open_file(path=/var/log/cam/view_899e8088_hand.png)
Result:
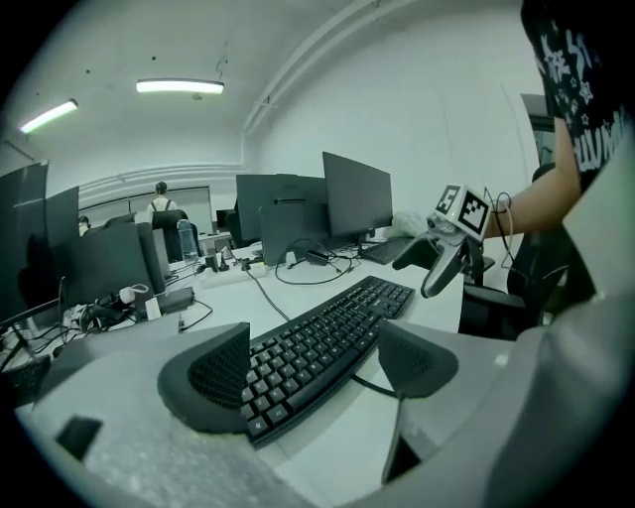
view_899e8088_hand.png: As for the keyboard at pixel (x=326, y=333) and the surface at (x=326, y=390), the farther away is the keyboard at pixel (x=326, y=333).
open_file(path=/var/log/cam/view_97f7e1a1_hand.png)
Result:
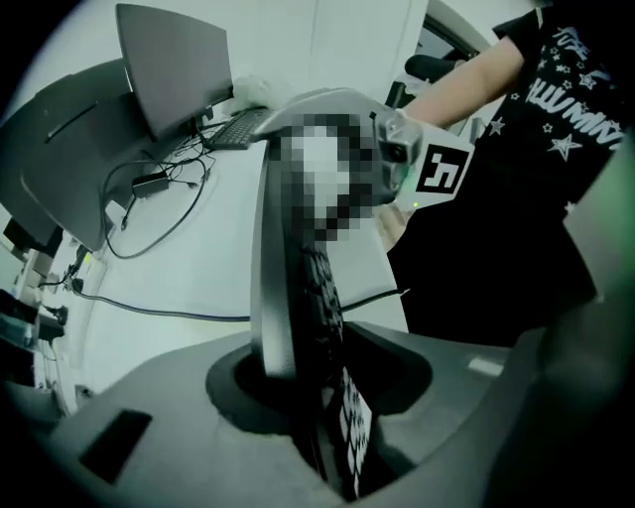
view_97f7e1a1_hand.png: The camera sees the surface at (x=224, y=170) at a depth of 29.9 centimeters.
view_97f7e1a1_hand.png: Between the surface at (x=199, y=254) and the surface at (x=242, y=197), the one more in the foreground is the surface at (x=199, y=254).
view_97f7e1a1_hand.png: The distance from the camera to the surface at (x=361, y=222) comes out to 25.4 centimeters.
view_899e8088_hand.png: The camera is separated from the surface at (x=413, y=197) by 100.8 centimeters.
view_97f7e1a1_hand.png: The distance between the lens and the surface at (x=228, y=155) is 33.7 centimeters.
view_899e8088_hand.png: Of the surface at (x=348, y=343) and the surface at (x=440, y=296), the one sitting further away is the surface at (x=440, y=296).
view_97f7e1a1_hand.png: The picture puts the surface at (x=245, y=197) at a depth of 25.7 centimeters.
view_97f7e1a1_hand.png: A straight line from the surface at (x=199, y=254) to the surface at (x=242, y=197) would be 13.0 centimeters long.
